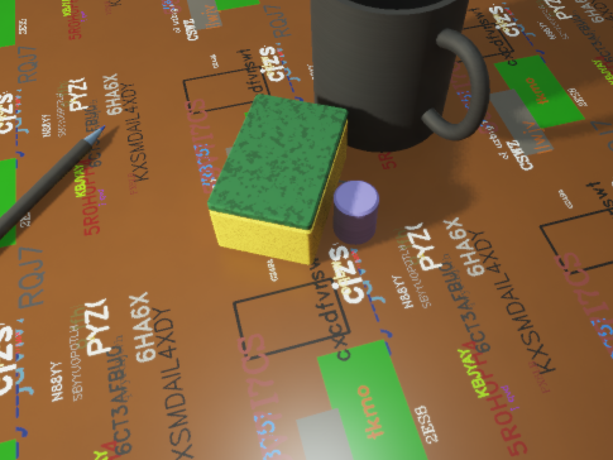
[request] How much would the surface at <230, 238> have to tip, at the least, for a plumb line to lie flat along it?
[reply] 0 deg
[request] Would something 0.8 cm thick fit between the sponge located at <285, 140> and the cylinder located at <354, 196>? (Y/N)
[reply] N
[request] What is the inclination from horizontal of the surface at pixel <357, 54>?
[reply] 90 deg
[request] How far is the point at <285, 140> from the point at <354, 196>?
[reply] 5.1 cm
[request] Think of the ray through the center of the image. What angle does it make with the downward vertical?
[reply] 35 deg
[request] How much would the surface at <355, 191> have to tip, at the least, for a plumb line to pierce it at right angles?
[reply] 0 deg
